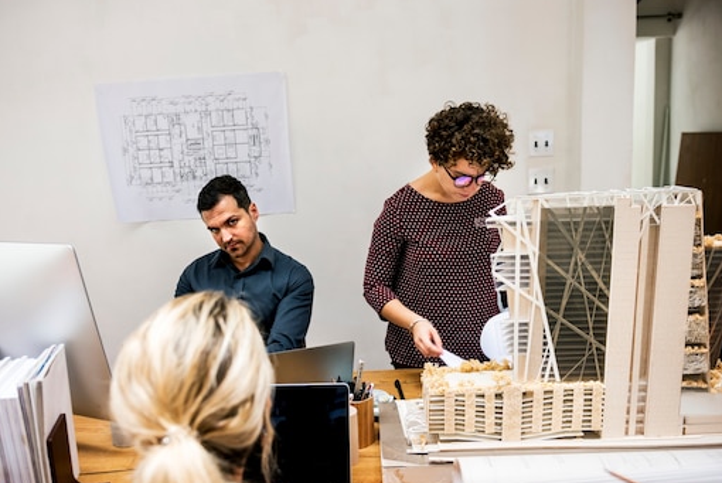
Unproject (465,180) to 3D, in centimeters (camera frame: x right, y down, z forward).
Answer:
(32, -19, 206)

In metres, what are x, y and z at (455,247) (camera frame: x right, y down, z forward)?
(0.31, 0.02, 2.17)

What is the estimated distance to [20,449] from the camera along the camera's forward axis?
1280mm

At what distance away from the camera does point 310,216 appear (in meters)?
2.97

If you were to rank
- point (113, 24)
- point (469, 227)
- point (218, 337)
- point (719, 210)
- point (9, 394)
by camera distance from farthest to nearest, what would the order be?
point (719, 210)
point (113, 24)
point (469, 227)
point (9, 394)
point (218, 337)

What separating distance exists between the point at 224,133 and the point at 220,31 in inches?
16.8

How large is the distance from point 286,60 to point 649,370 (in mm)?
2008

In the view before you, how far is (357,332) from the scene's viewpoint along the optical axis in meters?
3.08

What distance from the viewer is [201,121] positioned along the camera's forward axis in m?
2.86

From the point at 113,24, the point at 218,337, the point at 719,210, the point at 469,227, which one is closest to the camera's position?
the point at 218,337

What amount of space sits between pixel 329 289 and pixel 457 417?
1.72 meters

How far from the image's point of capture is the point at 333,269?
3.02 m

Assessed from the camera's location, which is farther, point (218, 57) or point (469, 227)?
point (218, 57)

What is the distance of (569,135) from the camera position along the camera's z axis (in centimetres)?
291

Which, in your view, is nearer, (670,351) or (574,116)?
(670,351)

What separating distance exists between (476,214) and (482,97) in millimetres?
879

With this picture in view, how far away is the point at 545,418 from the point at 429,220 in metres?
0.95

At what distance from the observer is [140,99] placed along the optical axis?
284 centimetres

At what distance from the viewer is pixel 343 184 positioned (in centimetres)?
294

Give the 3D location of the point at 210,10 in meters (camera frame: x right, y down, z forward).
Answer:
(-0.64, -0.97, 2.78)

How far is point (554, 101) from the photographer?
2.89m

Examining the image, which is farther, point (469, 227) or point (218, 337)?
point (469, 227)

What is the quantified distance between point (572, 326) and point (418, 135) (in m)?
1.69
